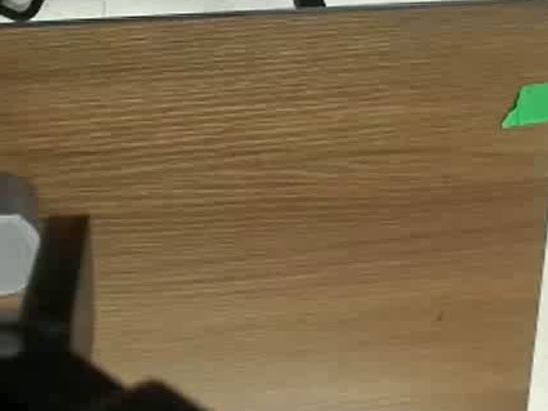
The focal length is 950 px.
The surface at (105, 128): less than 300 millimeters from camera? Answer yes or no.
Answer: no
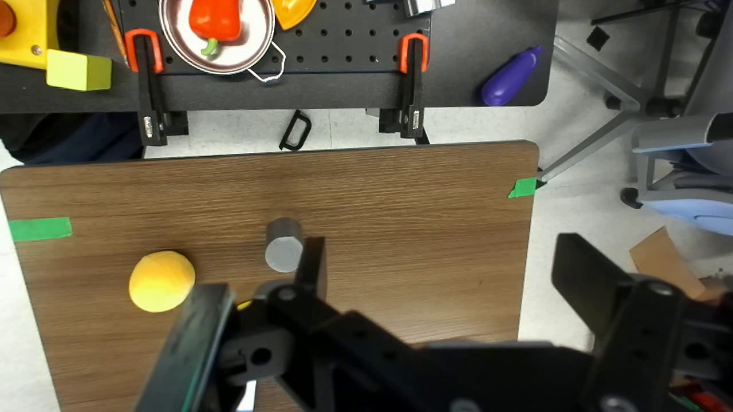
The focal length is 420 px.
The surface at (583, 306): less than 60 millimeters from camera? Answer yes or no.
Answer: no
